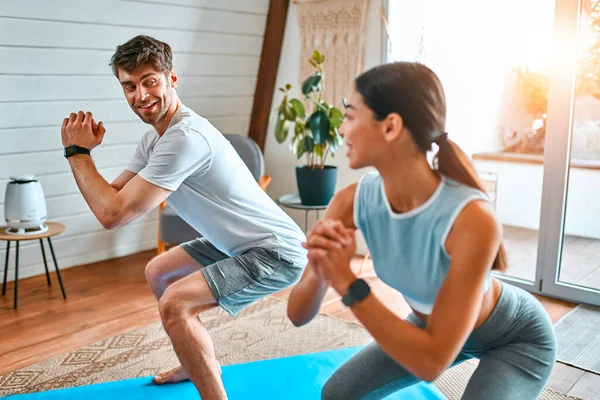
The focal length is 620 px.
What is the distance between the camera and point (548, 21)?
3391 millimetres

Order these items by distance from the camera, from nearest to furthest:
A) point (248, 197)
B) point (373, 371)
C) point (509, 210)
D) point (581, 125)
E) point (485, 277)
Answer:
1. point (485, 277)
2. point (373, 371)
3. point (248, 197)
4. point (581, 125)
5. point (509, 210)

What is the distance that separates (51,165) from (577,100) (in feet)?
9.34

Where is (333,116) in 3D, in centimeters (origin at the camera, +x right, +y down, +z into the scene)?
(20, -49, 364)

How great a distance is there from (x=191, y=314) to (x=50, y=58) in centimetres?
196

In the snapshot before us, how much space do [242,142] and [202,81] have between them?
0.54 m

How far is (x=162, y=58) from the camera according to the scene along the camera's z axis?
79.5 inches

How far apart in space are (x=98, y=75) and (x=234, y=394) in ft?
6.81

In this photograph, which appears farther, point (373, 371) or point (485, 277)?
point (373, 371)

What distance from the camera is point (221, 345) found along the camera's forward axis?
2.73m

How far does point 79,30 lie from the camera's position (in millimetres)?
3270

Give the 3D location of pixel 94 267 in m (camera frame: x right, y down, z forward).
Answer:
(-1.28, 0.42, 3.88)

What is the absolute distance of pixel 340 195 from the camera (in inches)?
57.6

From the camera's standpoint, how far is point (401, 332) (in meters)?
1.21

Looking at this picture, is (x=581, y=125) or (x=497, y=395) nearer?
(x=497, y=395)

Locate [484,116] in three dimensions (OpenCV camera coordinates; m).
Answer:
(1.14, -0.52, 3.87)

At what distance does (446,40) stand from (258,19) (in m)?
1.25

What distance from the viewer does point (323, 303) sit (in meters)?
3.22

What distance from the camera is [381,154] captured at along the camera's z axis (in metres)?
1.29

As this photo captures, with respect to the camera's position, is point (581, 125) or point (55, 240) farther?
point (55, 240)

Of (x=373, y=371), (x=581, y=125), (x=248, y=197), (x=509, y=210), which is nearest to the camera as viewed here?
(x=373, y=371)

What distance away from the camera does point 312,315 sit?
1.46m

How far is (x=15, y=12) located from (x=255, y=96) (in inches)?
72.1
